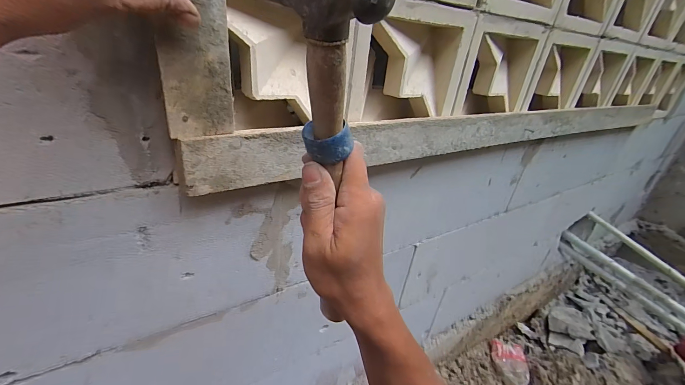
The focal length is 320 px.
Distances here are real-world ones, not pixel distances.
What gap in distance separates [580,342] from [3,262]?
149.8 centimetres

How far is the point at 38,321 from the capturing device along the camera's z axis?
0.321 metres

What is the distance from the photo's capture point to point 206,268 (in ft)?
1.295

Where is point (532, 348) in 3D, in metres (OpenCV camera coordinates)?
(0.673, 0.555, 1.140)

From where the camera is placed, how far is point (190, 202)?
345mm

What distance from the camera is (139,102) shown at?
28.1 centimetres

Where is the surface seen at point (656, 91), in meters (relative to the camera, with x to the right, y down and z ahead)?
(0.980, -0.314, 1.003)

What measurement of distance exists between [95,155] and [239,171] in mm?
121

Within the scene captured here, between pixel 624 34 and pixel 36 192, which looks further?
pixel 624 34

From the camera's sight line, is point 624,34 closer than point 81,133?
No

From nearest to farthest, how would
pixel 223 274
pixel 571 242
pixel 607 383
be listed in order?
pixel 223 274
pixel 607 383
pixel 571 242

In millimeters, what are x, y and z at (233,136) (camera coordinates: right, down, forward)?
(-106, -54, 311)

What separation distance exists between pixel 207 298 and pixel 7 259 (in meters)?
0.197

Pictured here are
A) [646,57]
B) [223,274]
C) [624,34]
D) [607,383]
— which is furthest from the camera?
[607,383]

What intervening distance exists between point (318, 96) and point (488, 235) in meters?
0.705

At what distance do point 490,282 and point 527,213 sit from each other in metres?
0.230

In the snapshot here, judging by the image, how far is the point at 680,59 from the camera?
982 mm

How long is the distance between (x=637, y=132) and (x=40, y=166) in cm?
152.0

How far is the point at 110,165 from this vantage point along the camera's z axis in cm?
28.9

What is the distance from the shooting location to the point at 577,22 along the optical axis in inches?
22.45

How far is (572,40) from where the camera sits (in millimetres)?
612

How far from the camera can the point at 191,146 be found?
0.963ft

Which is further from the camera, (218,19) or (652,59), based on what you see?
(652,59)
